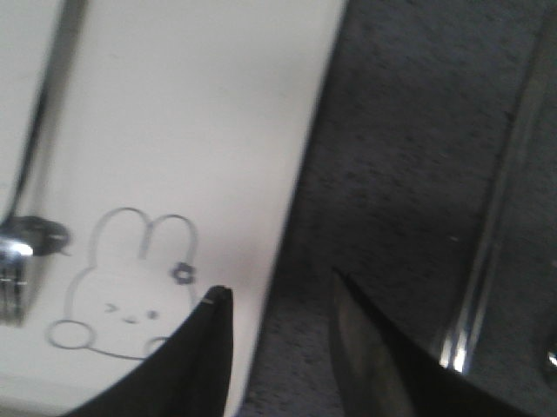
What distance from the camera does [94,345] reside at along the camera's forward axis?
203 millimetres

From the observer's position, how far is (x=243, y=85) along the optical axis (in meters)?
0.206

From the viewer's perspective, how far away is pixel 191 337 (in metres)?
0.085

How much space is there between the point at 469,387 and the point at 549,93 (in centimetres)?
19.8

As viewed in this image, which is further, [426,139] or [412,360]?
[426,139]

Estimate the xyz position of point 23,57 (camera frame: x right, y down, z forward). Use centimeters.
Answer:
(-11.8, -6.6, 20.3)

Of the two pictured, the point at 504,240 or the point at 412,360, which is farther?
the point at 504,240

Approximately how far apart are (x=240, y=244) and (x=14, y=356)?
11.8 cm

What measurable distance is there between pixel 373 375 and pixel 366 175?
14.2cm

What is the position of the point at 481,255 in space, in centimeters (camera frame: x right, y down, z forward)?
(10.0, 2.8, 21.0)

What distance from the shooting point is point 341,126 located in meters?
0.209

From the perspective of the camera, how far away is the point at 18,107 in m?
0.203

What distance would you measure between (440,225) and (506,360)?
7.3cm

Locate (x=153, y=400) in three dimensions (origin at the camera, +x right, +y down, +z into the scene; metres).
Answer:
(-0.018, 0.030, 0.065)

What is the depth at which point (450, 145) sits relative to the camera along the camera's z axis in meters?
0.210

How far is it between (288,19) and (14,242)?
165mm

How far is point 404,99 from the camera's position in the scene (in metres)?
0.210

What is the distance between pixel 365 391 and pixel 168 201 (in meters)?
0.146

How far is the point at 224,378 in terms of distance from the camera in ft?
0.310

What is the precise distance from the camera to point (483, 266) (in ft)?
0.689

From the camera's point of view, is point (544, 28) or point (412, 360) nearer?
point (412, 360)
